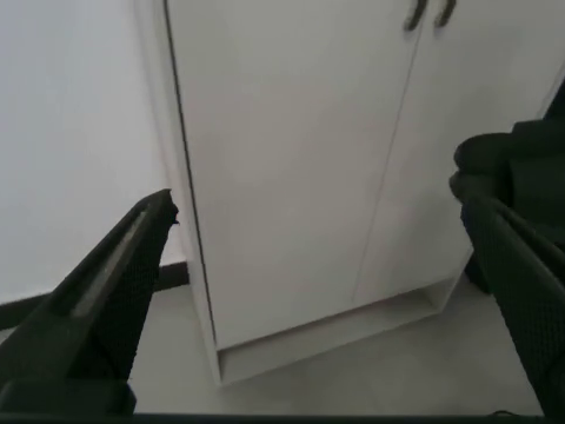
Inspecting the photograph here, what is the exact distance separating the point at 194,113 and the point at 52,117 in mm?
364

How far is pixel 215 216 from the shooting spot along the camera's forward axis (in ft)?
1.61

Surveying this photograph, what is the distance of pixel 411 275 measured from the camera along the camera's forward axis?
0.83 meters

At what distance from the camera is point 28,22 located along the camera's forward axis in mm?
545

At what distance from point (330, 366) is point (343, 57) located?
2.128 feet

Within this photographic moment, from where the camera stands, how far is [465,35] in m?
0.49

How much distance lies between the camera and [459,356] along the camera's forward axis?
0.88 metres

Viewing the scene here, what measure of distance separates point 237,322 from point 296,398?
0.803 feet

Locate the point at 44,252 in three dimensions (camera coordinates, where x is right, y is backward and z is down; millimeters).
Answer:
(-470, -755, 80)

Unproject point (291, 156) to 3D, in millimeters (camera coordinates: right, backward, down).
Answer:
(10, -484, -70)

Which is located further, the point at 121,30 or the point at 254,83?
the point at 121,30

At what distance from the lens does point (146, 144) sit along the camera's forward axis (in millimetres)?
709

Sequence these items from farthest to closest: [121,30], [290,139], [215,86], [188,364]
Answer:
[188,364], [121,30], [290,139], [215,86]

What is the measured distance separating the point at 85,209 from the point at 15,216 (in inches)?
4.42

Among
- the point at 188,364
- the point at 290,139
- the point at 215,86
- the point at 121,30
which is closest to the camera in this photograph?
the point at 215,86

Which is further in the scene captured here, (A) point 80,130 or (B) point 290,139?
(A) point 80,130

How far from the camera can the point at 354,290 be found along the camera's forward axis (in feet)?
2.54

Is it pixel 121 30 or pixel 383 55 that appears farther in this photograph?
pixel 121 30

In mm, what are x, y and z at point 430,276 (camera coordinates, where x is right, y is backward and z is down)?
(337, -869, 147)

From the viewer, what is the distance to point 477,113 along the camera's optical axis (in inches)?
23.15

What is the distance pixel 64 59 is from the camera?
58.6 centimetres

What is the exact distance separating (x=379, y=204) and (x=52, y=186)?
0.57 meters

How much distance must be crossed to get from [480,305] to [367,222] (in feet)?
1.79
